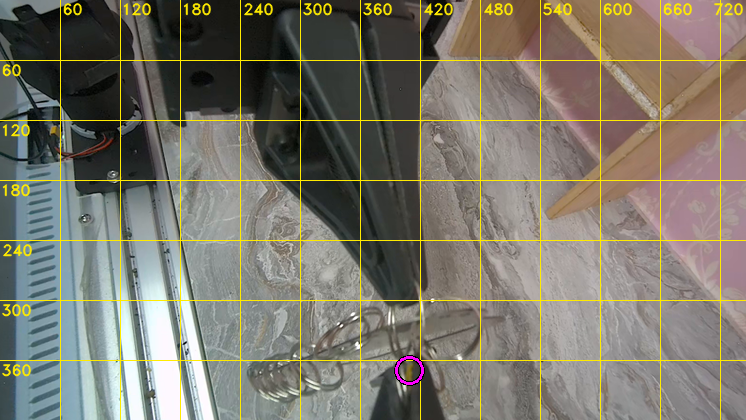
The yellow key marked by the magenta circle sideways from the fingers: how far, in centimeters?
Right by 0.2 cm.
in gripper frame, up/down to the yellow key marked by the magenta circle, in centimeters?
Up by 1.0 cm.
